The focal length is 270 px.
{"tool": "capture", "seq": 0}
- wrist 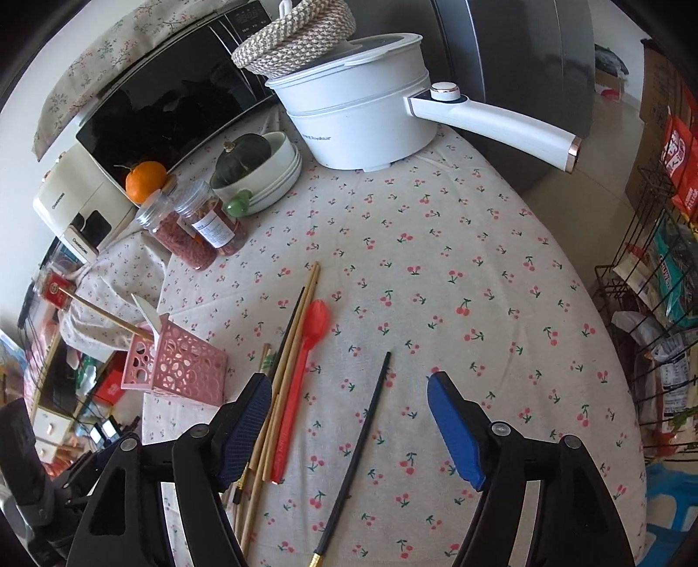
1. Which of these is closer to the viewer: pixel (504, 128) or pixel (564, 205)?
pixel (504, 128)
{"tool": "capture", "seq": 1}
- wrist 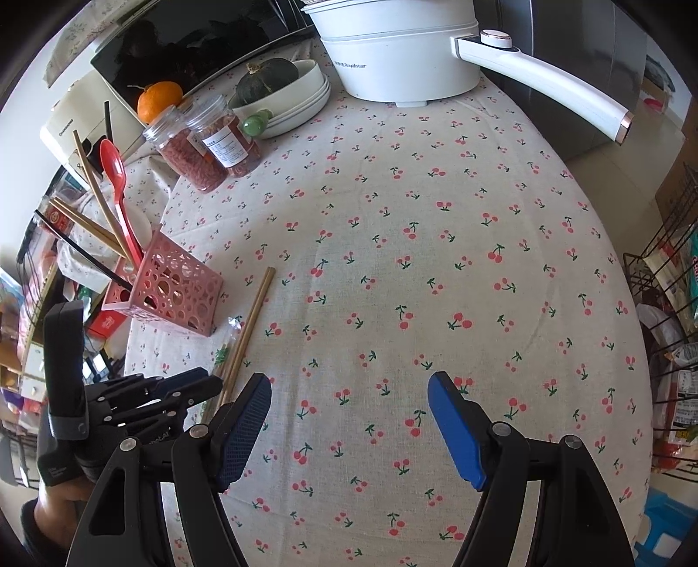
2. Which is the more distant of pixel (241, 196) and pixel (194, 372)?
pixel (241, 196)
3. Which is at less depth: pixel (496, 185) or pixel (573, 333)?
pixel (573, 333)
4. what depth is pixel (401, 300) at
7.9 inches
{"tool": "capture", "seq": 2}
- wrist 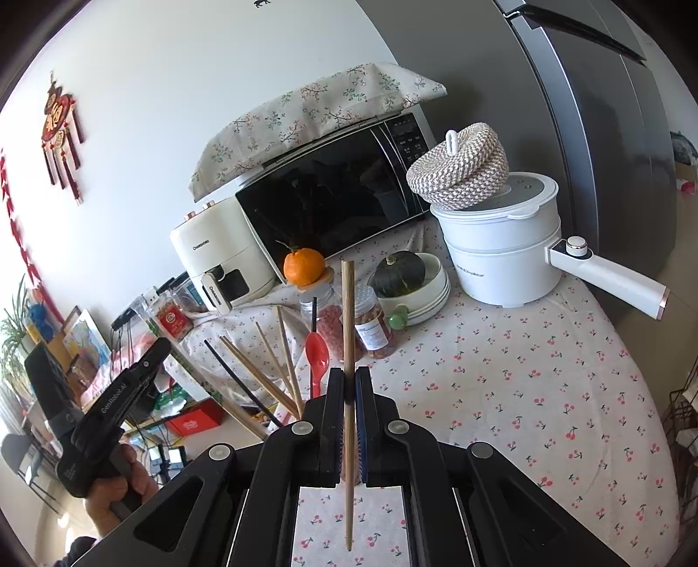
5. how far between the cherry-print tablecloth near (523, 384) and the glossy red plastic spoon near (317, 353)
10.7 inches
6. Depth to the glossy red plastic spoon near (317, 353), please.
10.2 inches
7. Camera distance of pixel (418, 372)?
15.8 inches
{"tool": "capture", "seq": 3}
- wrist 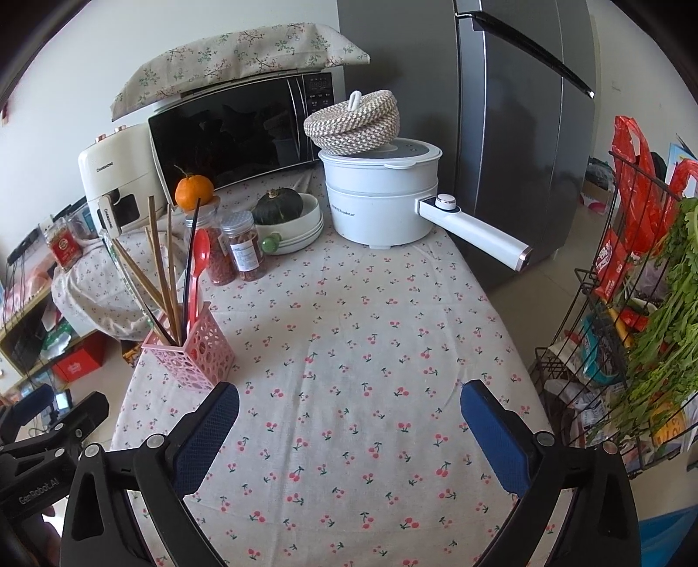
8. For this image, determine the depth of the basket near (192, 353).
10.6 inches
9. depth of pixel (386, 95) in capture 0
9.8 inches
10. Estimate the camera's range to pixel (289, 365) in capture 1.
8.2 inches
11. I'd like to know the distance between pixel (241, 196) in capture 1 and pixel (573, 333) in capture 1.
15.0 inches
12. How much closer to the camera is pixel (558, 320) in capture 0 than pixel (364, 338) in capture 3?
7.1 inches
